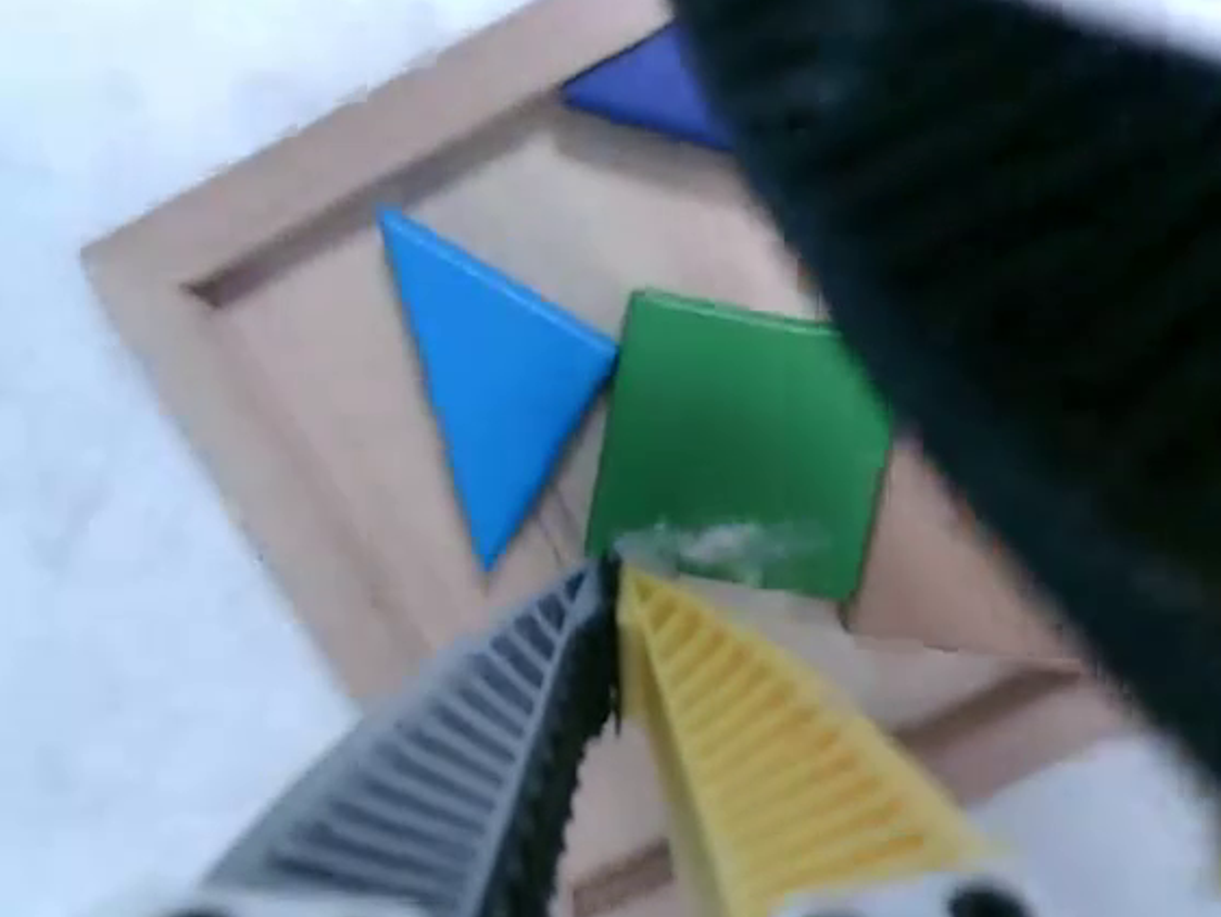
When the light blue triangle near (496, 379) is moved to the square wooden tray near (200, 268), does it go right or left in the photo?
1. left 2. right
-> 1.
To move the green square near (741, 450) onto the spot where the square wooden tray near (200, 268) is, which way and how far in camera left/right, up/down and forward/back?
1. left by 6.9cm, down by 2.3cm, back by 0.7cm 2. right by 6.9cm, up by 2.3cm, back by 0.7cm 3. right by 6.9cm, down by 2.3cm, back by 0.7cm 4. left by 6.9cm, up by 2.3cm, back by 0.7cm
-> 4.
Is the green square near (741, 450) broader than 2.1cm?
1. Yes 2. No
-> 1.
